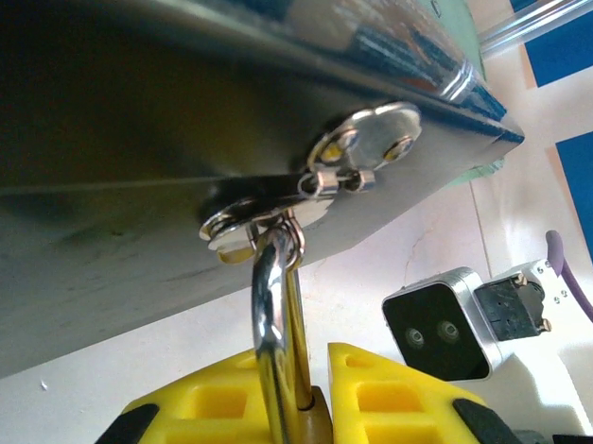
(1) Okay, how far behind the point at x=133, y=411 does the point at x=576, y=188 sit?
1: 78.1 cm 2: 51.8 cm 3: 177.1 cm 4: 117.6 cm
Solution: 2
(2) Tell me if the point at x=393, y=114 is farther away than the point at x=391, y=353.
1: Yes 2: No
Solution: 2
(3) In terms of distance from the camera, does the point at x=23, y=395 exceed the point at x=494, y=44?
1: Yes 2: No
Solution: 2
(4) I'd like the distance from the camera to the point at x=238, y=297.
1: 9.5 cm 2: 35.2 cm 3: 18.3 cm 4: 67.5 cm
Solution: 3
